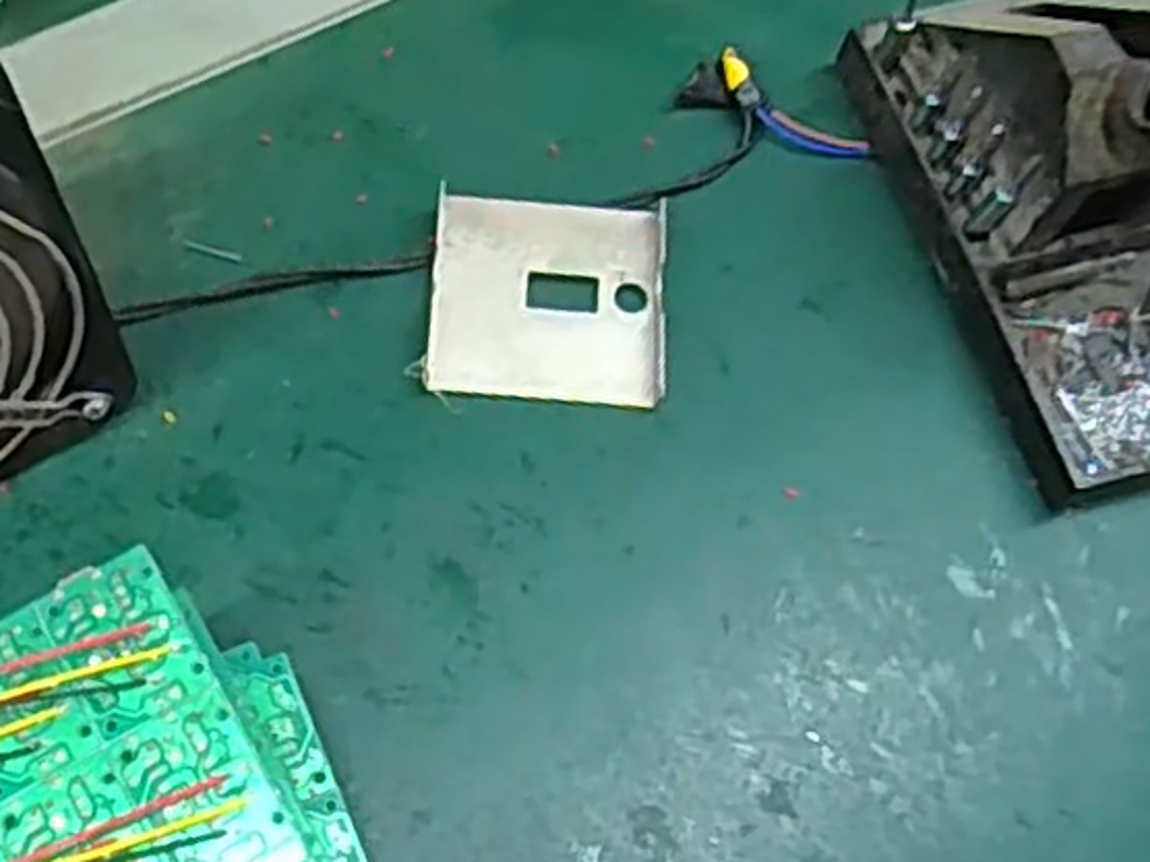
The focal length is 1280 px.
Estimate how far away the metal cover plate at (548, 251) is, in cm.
38.1
